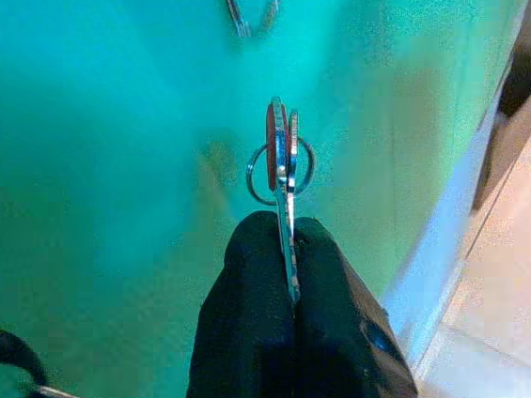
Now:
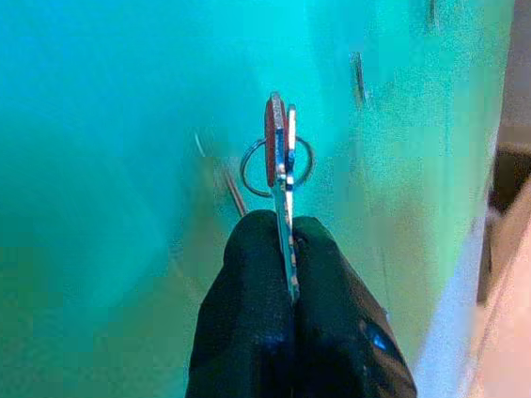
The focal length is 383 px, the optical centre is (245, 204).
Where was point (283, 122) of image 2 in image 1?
moved
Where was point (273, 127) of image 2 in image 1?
moved
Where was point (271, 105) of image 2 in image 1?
moved
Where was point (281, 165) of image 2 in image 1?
moved
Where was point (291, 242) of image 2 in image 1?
on the gripper
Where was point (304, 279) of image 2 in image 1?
on the gripper
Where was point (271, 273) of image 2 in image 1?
on the gripper
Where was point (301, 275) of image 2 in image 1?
on the gripper
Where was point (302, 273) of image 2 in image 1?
on the gripper
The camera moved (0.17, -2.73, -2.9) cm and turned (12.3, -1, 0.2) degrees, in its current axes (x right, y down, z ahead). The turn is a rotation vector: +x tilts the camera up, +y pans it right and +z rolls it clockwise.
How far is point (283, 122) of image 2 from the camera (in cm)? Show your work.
In image 1: it moved, so can't triangulate
Depth by eye ≈ 8.2 cm
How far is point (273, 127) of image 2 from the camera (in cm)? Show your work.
In image 1: it moved, so can't triangulate
Depth by eye ≈ 8.2 cm
